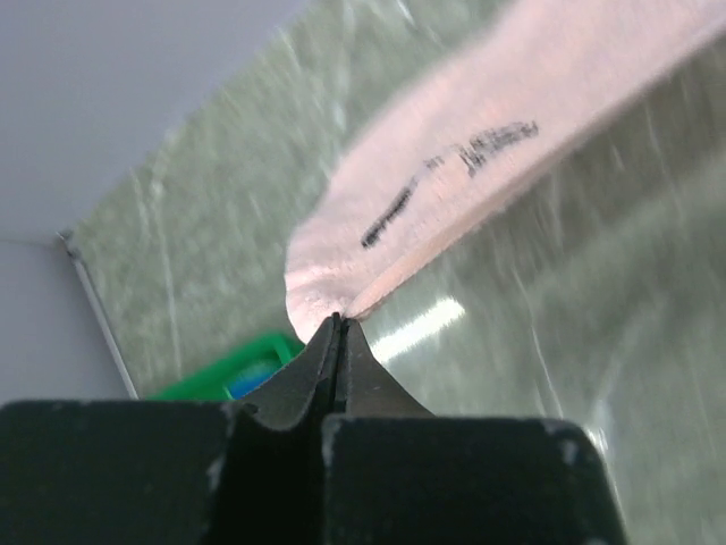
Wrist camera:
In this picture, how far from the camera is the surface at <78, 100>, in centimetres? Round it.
40
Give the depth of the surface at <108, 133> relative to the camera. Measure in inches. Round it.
18
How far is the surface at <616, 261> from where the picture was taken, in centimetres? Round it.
32
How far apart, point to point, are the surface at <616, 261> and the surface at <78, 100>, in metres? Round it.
0.48
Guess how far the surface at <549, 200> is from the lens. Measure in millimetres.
342
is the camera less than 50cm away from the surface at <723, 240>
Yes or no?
Yes
